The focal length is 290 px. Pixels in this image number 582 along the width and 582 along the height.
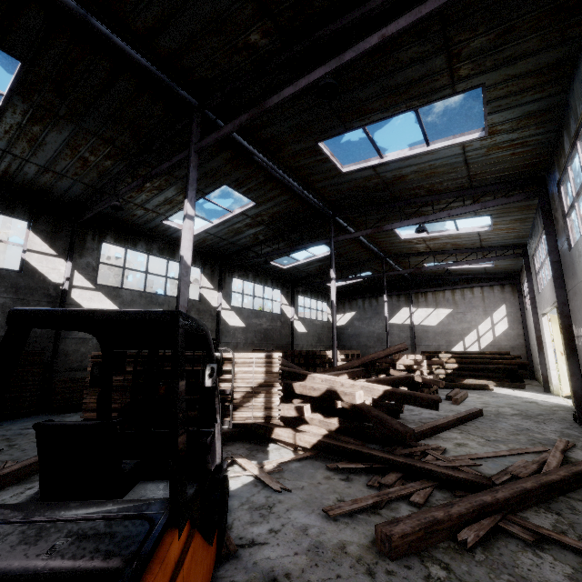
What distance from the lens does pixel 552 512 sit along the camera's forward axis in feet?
12.8

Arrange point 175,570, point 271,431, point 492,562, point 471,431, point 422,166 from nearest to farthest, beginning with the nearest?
point 175,570
point 492,562
point 271,431
point 471,431
point 422,166

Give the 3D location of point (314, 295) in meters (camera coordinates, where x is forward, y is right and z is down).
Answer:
(28.20, 2.25, 0.40)

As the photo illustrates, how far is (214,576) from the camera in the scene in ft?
9.09

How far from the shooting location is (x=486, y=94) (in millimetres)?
6848

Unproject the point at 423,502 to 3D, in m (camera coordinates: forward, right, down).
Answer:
(4.02, 1.83, 2.92)

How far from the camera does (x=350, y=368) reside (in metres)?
9.81

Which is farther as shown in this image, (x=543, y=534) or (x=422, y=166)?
(x=422, y=166)

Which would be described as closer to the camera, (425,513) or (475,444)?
(425,513)

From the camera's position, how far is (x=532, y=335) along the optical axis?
1919 cm

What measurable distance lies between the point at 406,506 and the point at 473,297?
24273 millimetres

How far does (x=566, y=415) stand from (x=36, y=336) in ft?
62.0

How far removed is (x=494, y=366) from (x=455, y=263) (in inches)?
284

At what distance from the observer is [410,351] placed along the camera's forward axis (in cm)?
2616

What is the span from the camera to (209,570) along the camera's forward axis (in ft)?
7.66

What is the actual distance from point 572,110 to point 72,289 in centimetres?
1668

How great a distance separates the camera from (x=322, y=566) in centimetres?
290

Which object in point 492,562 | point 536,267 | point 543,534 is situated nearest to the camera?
point 492,562

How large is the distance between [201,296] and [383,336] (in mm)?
18051

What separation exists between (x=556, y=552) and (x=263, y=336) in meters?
19.0

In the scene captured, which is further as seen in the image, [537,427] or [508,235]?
[508,235]

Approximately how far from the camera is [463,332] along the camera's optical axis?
24062 mm

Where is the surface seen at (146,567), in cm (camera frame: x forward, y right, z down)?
(127, -63, 121)
